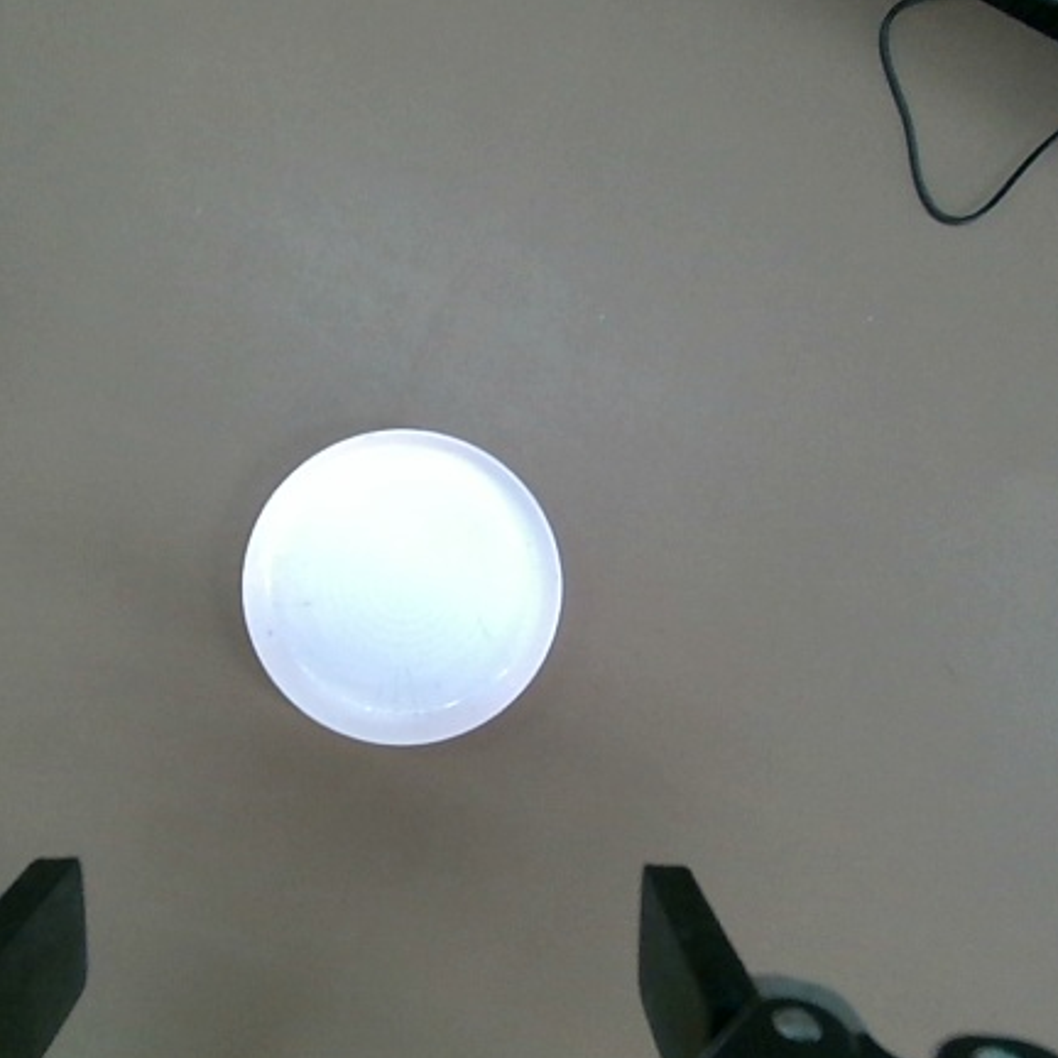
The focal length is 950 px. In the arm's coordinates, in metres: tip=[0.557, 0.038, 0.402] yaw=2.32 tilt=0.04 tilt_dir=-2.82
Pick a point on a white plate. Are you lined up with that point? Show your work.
White plate: pixel (405, 586)
Going straight down, the gripper lands at: (400, 587)
Offset right in the image: about 0.003 m
Offset up in the image: about 0.000 m
Image right, in the arm's axes = (cos(yaw), sin(yaw)) = (cos(2.32), sin(2.32)) = (-0.681, 0.732)
Image up, in the arm's axes = (-sin(yaw), cos(yaw)) = (-0.732, -0.681)
Move = offset right * image right + offset up * image up = 0.003 * (-0.681, 0.732) + 0.000 * (-0.732, -0.681) = (-0.002, 0.002) m
New position = tip + move = (0.557, 0.038) + (-0.002, 0.002) = (0.555, 0.040) m
Length of the move = sqrt((-0.002)^2 + 0.002^2) = 0.003 m
Lined up (within 0.02 m)? 0.003 < 0.02, so yes
